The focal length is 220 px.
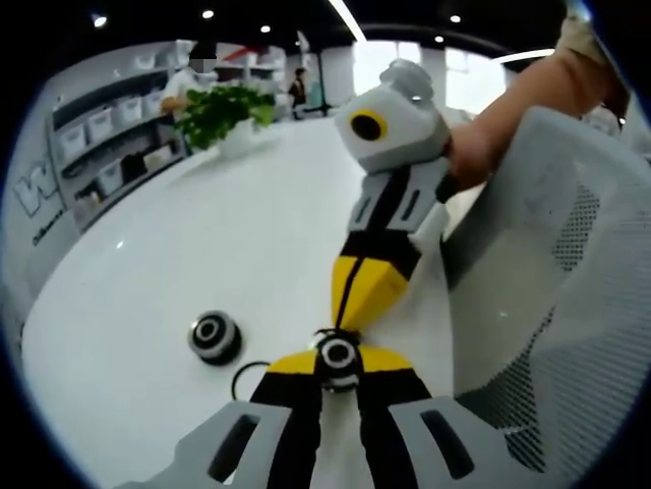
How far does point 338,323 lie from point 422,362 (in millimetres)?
68

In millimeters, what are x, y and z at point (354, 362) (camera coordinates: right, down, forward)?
(14, 68, 118)

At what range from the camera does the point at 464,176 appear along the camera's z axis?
0.515ft

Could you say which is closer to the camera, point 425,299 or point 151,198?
point 425,299

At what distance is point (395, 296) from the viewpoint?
12.1 cm

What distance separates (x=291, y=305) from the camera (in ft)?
0.582

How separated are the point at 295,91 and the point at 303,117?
7.938ft

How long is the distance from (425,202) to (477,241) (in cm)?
11.6

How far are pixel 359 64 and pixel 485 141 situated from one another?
5240 millimetres

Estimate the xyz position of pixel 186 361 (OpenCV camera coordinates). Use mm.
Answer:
(-121, 92, 133)

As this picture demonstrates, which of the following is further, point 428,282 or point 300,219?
point 300,219

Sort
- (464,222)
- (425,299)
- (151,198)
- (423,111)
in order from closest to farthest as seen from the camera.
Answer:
(423,111)
(425,299)
(464,222)
(151,198)

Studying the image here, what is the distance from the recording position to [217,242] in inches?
10.18

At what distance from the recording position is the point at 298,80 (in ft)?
10.577

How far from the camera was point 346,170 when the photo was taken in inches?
16.48

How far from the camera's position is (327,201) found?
0.316m

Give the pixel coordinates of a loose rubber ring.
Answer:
(245,368)

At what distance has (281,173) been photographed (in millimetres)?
443
